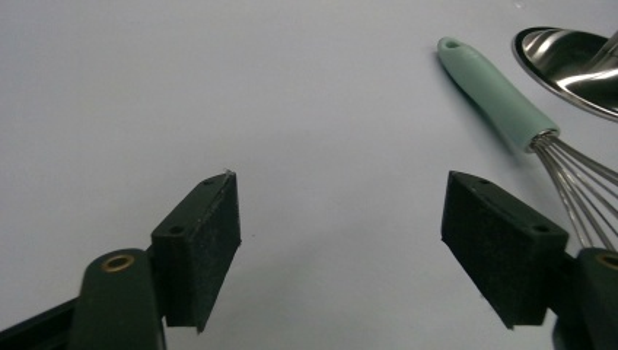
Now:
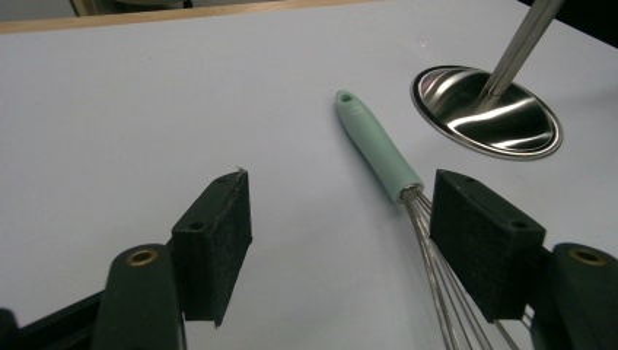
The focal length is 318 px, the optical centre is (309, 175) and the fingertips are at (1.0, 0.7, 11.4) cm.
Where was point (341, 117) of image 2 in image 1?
[445, 64]
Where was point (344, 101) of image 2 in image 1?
[451, 47]
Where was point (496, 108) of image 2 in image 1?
[614, 69]
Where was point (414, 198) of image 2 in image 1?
[549, 145]
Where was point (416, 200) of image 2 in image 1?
[551, 147]
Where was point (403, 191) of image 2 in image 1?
[535, 138]
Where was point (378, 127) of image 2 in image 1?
[495, 73]
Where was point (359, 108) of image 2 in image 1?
[471, 53]
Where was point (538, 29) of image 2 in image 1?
out of view
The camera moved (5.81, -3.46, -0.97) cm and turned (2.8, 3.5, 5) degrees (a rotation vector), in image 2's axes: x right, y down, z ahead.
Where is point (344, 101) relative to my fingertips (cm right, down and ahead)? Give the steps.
In image 1: (451, 47)
Lens distortion: small
With the camera's turn undone = (451, 47) rotated by (-2.8, -3.5, -5) degrees = (416, 57)
Parallax in x = 416 − 344 = 72 px
Pixels from centre = 416 − 309 = 107 px
Depth = (focal length × move right − pixels from centre × move ahead) / parallax = (318 × 5.81 − 107 × (-0.97)) / 72 = (1847.58 − (-103.79)) / 72 = 1951.37 / 72 = 27.1 cm
Right of the camera = (x − centre x) × depth / focal length = (344 − 309) × 27.1 / 318 = 3.0 cm
Down from the camera = (y − centre y) × depth / focal length = (101 − 175) × 27.1 / 318 = -6.3 cm
Offset = (right, down, depth) − fingertips = (3.0, -6.3, 27.1) − (1.0, 0.7, 11.4) = (2.0, -7.0, 15.7) cm
Would closing now pinch that exact spot? no
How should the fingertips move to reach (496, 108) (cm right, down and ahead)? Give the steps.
In image 1: (614, 69)
Lens distortion: small
With the camera's turn undone = (614, 69) rotated by (-2.8, -3.5, -5) degrees = (566, 68)
Parallax in x = 566 − 496 = 70 px
Pixels from centre = 566 − 309 = 257 px
Depth = (focal length × move right − pixels from centre × move ahead) / parallax = (318 × 5.81 − 257 × (-0.97)) / 70 = (1847.58 − (-249.29)) / 70 = 2096.87 / 70 = 30.0 cm
Right of the camera ≈ 17.8 cm
Down from the camera ≈ -6.4 cm
Offset = (right, down, depth) − fingertips = (17.8, -6.4, 30.0) − (1.0, 0.7, 11.4) = (16.8, -7.1, 18.6) cm
Would closing now pinch that exact spot? no
